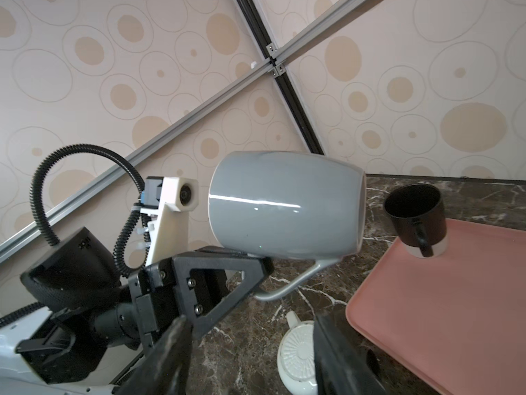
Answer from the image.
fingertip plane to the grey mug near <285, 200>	2.9 in
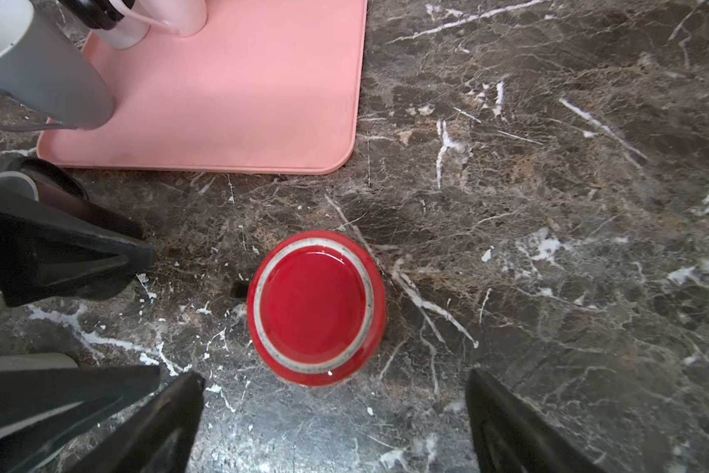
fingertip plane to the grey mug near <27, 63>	8.9 in
